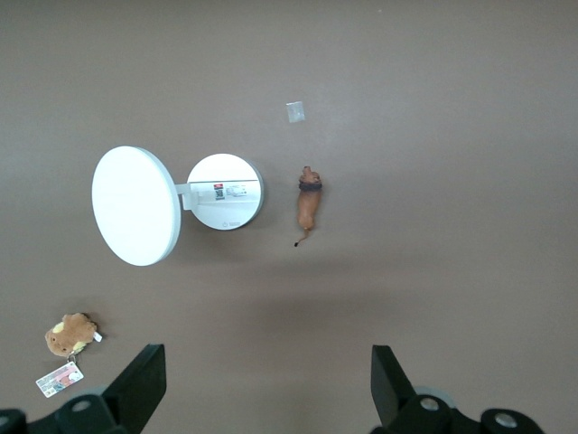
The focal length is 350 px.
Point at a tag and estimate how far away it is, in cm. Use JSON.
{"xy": [69, 374], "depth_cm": 62.7}
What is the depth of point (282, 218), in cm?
56.8
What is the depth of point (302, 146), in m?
0.55
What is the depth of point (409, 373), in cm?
58.1
